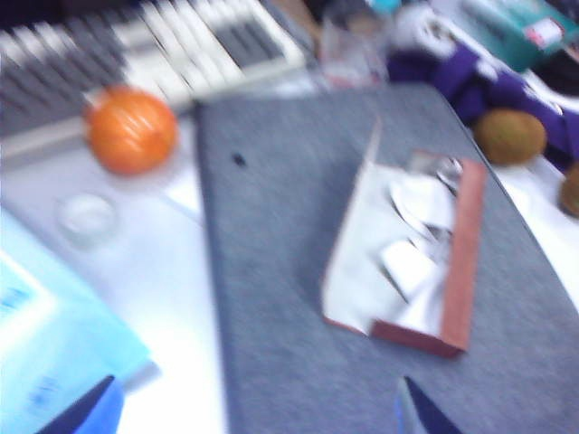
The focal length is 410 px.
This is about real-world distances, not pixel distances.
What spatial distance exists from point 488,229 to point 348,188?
125 mm

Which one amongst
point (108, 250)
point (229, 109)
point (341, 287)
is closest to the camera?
point (341, 287)

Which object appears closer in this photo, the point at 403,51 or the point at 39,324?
the point at 39,324

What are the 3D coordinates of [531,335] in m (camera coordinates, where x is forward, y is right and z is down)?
(0.302, 0.171, 0.086)

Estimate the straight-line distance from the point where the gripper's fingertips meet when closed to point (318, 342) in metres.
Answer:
0.199

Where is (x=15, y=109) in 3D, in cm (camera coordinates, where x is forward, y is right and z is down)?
(36.8, -25.2, -9.7)

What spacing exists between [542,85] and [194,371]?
47.7 centimetres

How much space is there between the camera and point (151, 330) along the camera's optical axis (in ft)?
0.991

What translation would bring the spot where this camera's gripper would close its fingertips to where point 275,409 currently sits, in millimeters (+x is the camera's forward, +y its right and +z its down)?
(162, -4, 81)

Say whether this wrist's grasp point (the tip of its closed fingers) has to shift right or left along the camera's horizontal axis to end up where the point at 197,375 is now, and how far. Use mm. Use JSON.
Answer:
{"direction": "left", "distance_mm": 60}

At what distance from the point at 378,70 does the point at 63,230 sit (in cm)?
35.3

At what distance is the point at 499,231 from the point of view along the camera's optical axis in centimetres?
35.5

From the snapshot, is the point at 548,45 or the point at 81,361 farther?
the point at 548,45

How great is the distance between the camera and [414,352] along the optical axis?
28.9cm

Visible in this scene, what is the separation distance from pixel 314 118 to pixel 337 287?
0.599ft

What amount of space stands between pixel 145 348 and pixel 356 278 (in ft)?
0.515

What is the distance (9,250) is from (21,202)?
0.289 ft

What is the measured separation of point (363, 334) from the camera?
0.293 m

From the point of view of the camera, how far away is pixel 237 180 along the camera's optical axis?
358 mm

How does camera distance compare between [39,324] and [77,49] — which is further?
[77,49]

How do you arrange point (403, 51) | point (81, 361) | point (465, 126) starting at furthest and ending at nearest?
point (403, 51) > point (465, 126) > point (81, 361)

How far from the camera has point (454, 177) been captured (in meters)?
0.341

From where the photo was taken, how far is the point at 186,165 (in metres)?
0.399

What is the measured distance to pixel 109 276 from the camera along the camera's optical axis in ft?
1.063

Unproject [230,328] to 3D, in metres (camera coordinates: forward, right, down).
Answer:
(0.285, -0.046, 0.077)

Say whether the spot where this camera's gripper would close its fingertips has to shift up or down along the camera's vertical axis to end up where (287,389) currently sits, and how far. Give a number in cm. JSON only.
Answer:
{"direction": "down", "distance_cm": 7.2}

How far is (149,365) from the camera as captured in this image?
0.288m
